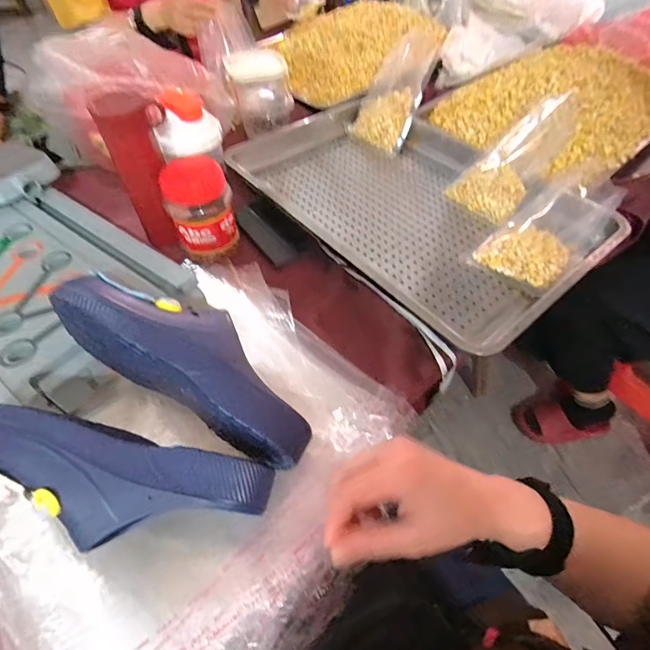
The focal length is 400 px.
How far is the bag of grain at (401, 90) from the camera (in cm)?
86.2
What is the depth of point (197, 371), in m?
0.35
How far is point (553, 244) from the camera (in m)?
0.61
